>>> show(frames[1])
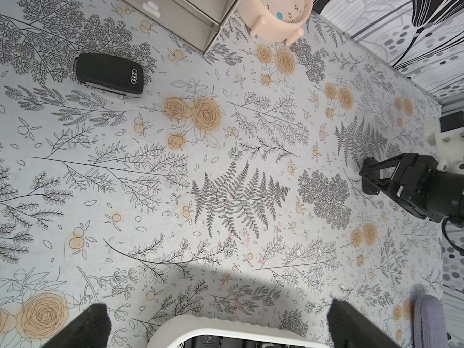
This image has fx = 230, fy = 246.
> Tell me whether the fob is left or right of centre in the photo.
left
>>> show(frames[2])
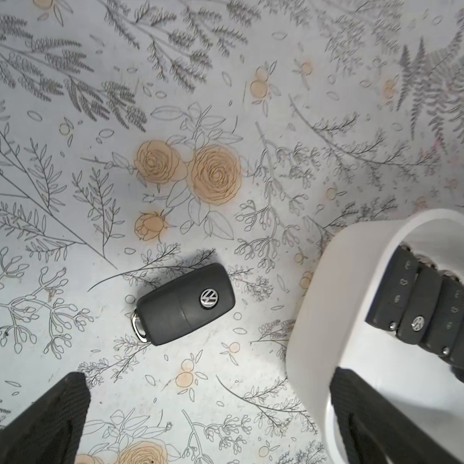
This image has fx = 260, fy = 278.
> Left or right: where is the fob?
right
